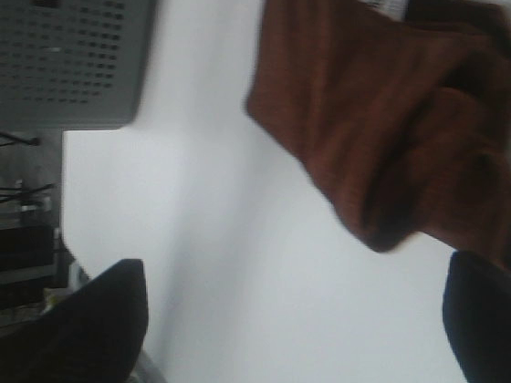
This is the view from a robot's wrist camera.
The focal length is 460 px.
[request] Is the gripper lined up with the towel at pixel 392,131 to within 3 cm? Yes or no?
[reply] no
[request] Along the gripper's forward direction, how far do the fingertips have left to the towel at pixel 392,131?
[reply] 7.8 cm
